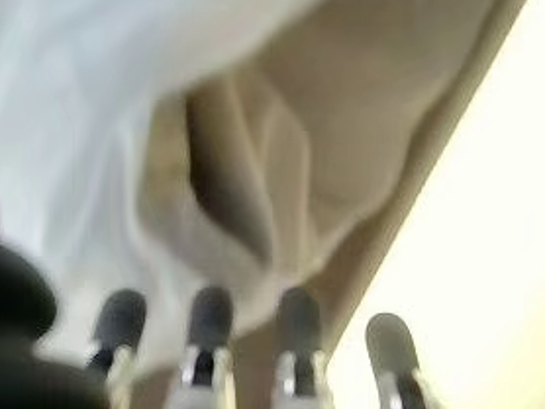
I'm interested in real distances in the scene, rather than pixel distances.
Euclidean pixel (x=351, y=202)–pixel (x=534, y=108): 256mm
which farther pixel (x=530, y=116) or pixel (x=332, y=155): pixel (x=530, y=116)
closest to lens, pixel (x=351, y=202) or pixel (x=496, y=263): pixel (x=351, y=202)
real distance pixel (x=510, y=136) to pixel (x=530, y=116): 25mm
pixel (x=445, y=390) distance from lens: 643mm
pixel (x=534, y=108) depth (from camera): 624mm
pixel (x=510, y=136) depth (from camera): 633mm
